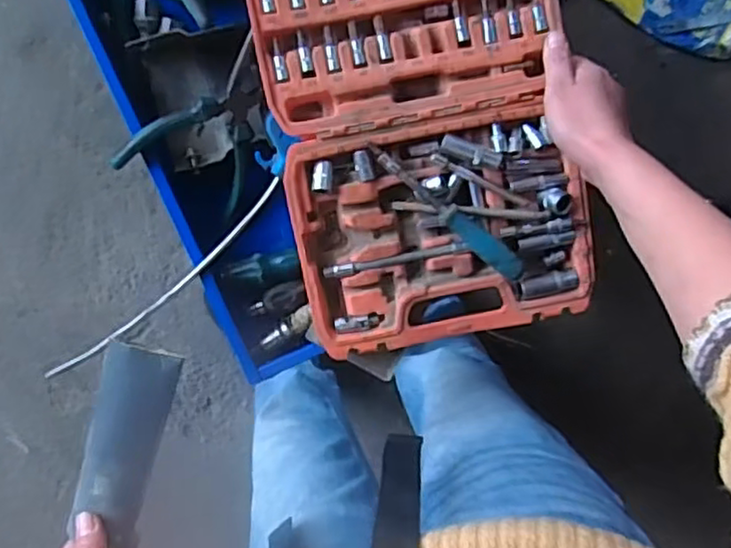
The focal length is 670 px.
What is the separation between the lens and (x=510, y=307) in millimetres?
590

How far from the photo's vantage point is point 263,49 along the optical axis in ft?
1.751

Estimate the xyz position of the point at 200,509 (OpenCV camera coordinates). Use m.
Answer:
(-0.334, 0.472, 1.348)

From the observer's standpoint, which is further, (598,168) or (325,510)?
(325,510)

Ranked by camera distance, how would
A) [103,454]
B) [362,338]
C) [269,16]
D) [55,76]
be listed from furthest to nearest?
[55,76], [362,338], [269,16], [103,454]

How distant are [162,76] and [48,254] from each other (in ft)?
2.622

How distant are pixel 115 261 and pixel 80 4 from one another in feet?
2.554

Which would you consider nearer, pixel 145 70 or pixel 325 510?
pixel 145 70

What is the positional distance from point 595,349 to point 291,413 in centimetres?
58.2

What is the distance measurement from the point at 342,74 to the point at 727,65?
94.8cm

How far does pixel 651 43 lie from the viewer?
3.916 feet

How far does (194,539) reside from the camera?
1348mm

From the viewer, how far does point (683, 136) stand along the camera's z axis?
48.85 inches

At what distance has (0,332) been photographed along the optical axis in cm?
127.7

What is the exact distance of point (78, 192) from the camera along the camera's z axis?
124.7 centimetres

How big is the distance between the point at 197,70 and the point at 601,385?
87.5cm

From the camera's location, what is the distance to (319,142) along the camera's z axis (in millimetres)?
540

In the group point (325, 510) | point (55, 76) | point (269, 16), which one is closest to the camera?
point (269, 16)

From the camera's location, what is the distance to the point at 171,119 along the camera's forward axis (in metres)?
0.572

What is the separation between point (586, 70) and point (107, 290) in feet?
3.389

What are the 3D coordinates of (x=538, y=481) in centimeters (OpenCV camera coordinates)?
(13.4, 16.2, 53.5)

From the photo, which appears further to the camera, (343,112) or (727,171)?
(727,171)

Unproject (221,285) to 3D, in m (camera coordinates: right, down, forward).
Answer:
(-0.137, 0.011, 0.628)
